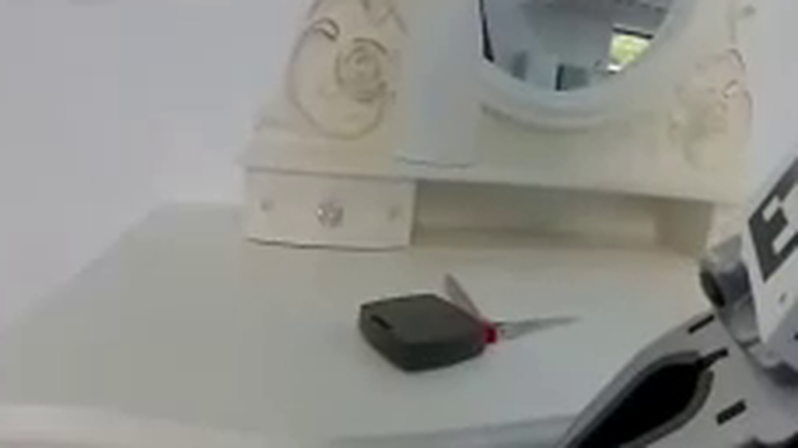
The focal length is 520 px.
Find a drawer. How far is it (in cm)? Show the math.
Location: (285, 208)
Edges: (248, 206), (412, 216)
Apparent size = √((412 - 248)² + (216 - 206)²) = 164 px
Actual size ≈ 16.8 cm
Depth = focal length · actual size / apparent size = 520 · 16.8 / 164 = 53.3 cm
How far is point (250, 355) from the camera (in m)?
0.311
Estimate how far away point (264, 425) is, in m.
0.248
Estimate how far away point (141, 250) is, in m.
0.471
